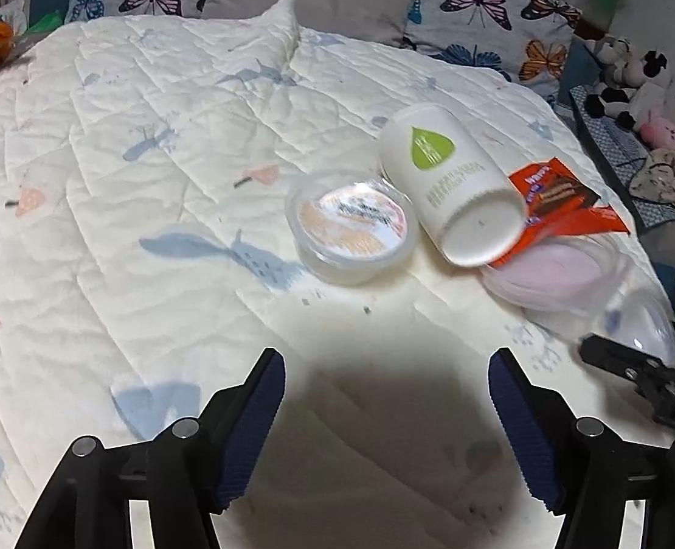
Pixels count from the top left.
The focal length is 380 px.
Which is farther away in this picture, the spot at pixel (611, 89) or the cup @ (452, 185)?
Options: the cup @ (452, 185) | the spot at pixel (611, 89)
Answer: the spot at pixel (611, 89)
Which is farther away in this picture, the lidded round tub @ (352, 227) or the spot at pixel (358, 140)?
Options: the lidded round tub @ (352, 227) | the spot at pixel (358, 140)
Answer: the spot at pixel (358, 140)
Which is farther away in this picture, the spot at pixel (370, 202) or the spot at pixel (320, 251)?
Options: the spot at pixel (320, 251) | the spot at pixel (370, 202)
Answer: the spot at pixel (370, 202)
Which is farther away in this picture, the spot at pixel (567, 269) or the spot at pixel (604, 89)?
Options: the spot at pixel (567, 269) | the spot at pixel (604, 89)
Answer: the spot at pixel (604, 89)
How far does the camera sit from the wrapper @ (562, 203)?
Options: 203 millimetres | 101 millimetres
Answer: 203 millimetres
